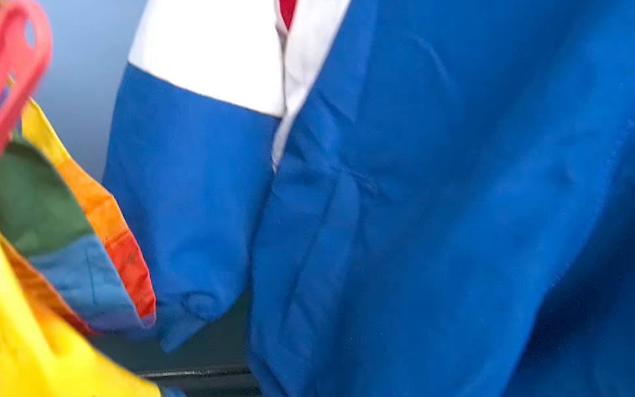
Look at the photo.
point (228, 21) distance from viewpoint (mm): 202
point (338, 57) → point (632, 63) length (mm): 96
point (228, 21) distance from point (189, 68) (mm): 27
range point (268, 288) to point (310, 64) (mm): 115
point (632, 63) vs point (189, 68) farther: point (189, 68)
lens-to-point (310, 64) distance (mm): 210
